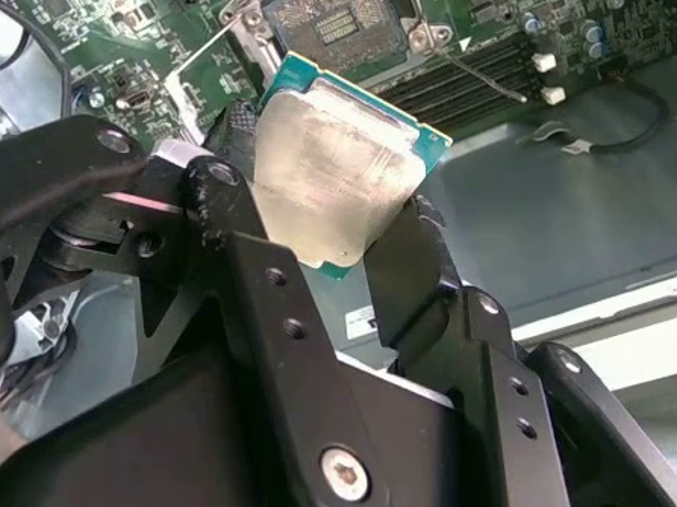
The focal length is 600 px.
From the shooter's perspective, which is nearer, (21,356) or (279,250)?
(279,250)

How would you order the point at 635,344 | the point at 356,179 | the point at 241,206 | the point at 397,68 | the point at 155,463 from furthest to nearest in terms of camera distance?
1. the point at 397,68
2. the point at 635,344
3. the point at 356,179
4. the point at 241,206
5. the point at 155,463

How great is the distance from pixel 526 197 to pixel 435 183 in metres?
0.053

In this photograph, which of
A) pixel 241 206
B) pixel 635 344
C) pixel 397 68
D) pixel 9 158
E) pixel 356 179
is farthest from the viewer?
pixel 397 68

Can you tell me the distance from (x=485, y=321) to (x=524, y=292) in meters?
0.146

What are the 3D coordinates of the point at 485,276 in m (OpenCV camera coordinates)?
(0.063, 0.010, 0.269)

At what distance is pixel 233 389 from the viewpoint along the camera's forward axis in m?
0.076

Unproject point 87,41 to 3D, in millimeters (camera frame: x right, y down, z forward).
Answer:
(-130, -110, 294)

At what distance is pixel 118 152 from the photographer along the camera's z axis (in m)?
0.100

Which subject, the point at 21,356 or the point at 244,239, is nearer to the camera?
the point at 244,239

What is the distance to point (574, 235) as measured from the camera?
10.51 inches

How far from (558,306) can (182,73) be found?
0.214 metres

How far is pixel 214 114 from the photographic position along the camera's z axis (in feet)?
1.062

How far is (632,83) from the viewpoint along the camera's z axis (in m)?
0.317

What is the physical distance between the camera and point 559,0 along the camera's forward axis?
0.298 metres

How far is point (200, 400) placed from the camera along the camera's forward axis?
72 mm

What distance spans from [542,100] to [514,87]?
0.66 inches

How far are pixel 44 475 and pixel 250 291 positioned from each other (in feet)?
0.116

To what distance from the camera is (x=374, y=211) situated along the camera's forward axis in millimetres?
147

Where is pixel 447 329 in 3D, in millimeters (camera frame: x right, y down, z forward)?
(20, 14, 117)

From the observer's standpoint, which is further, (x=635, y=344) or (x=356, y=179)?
(x=635, y=344)

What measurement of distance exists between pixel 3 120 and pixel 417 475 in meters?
0.342

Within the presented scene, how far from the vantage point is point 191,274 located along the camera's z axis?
99mm
